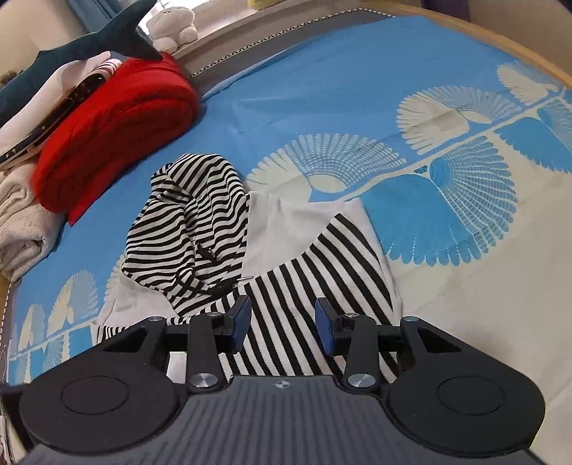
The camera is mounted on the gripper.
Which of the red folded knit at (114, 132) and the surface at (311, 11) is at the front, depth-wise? the red folded knit at (114, 132)
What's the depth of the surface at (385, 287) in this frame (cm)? 24.4 cm
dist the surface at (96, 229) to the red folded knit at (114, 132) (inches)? 9.9 in
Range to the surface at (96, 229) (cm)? 56.8 cm
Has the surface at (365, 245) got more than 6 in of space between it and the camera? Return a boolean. true
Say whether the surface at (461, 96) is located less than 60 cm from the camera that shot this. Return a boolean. true
